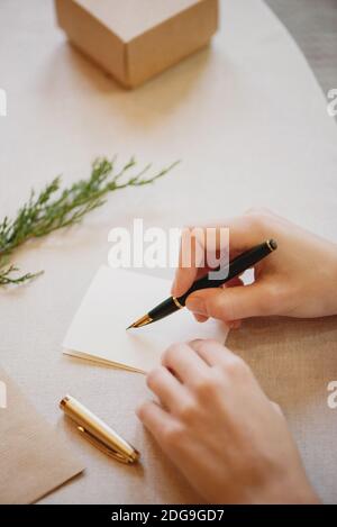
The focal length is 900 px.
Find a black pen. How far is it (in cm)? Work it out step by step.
Location: (209, 282)
Opposite edges: (127, 328), (275, 243)
Size in the image = √((275 - 127)² + (328 - 243)²) = 171 px
Physical size ≈ 11.6 cm
Depth = focal length · physical size / size in the image = 900 · 11.6 / 171 = 61.1 cm
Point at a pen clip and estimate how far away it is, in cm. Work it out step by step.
Location: (105, 446)
Opposite edges: (78, 428), (133, 462)
Size in the image = √((133 - 78)² + (462 - 428)²) = 65 px
Physical size ≈ 4.2 cm
Depth = focal length · physical size / size in the image = 900 · 4.2 / 65 = 58.2 cm
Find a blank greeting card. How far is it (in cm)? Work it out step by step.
Location: (120, 312)
Opposite edges: (73, 319), (226, 327)
Size in the image = √((226 - 73)² + (327 - 319)²) = 153 px
Physical size ≈ 11.0 cm
Depth = focal length · physical size / size in the image = 900 · 11.0 / 153 = 64.7 cm
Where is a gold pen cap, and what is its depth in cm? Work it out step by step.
Location: (99, 432)
Opposite edges: (61, 400), (134, 462)
Size in the image = √((134 - 61)² + (462 - 400)²) = 96 px
Physical size ≈ 6.3 cm
Depth = focal length · physical size / size in the image = 900 · 6.3 / 96 = 59.1 cm
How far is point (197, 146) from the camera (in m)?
0.739
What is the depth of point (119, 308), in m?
0.659
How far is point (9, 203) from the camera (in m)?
0.708
